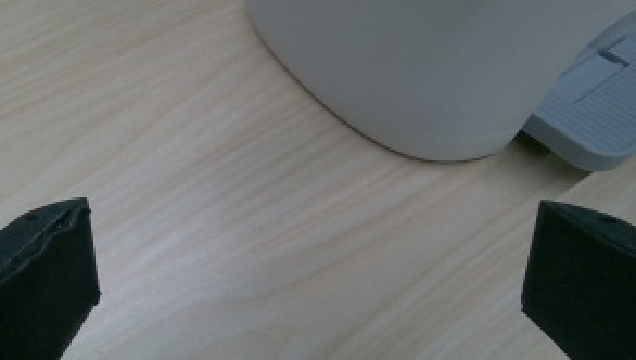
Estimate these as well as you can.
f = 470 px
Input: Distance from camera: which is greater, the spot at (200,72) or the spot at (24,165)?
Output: The spot at (200,72) is the farther one.
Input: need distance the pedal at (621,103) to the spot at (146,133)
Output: ~20.1 centimetres
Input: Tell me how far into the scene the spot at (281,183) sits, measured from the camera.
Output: That's 20.6 centimetres.
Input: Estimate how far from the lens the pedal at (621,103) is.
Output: I'd estimate 19.9 centimetres.
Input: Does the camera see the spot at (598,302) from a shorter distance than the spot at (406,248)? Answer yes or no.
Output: yes
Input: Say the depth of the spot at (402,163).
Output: It's about 21.5 centimetres away.
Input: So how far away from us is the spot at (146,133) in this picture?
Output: Looks like 21.8 centimetres.
